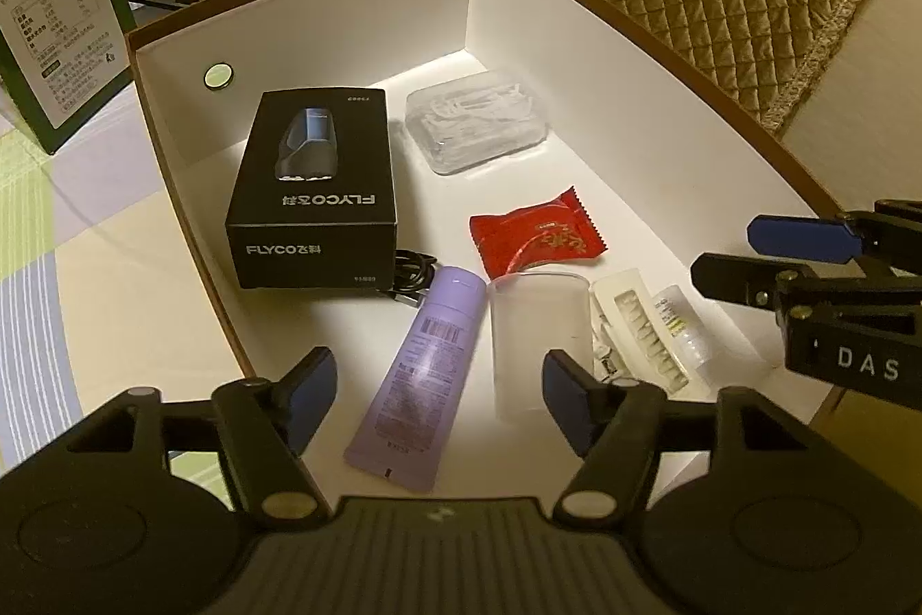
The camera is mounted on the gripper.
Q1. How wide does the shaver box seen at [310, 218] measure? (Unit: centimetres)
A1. 7.8 cm

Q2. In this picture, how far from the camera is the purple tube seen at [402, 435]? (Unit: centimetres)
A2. 23.3 cm

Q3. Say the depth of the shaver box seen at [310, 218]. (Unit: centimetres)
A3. 22.3 cm

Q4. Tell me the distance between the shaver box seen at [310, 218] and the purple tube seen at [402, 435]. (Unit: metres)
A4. 0.111 m

